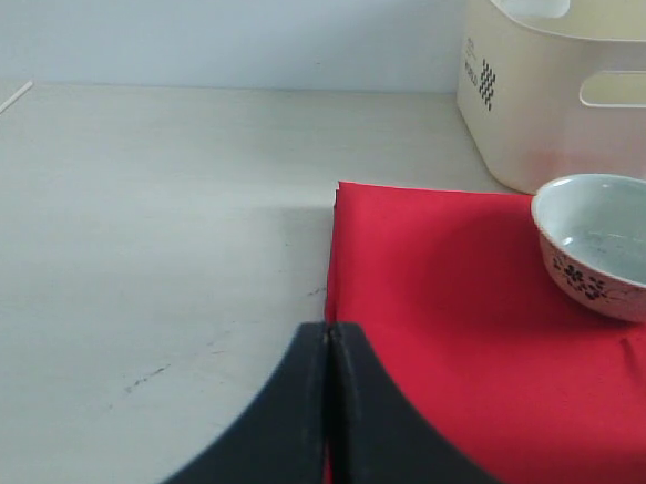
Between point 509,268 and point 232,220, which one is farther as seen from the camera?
point 232,220

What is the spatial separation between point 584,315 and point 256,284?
0.689ft

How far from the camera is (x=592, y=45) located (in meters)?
0.38

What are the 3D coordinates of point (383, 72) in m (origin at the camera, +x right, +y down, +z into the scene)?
(0.071, -0.196, 0.623)

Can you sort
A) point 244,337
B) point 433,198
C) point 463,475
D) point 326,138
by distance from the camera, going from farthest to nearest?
point 326,138 → point 433,198 → point 244,337 → point 463,475

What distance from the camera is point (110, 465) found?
0.906ft

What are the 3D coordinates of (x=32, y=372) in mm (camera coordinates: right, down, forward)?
(-165, 74, 319)

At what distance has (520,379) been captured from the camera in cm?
30.4

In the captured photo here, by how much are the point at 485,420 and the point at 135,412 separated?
7.21 inches

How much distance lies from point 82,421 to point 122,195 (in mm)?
216

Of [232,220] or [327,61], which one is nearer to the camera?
[232,220]

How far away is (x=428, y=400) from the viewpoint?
0.950 ft

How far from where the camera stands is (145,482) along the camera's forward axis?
0.27 meters

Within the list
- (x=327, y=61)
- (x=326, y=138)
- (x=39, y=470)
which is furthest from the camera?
(x=327, y=61)

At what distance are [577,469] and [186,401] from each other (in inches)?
7.84

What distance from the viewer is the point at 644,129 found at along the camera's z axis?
1.381 ft

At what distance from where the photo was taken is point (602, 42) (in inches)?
14.78

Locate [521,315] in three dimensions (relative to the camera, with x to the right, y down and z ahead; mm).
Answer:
(123, 45, 340)

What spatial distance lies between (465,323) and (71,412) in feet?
0.75

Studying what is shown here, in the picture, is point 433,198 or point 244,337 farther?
point 433,198

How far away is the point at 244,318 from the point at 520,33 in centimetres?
29.0

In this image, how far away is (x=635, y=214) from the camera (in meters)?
0.38

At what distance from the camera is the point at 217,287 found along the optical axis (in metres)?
0.37
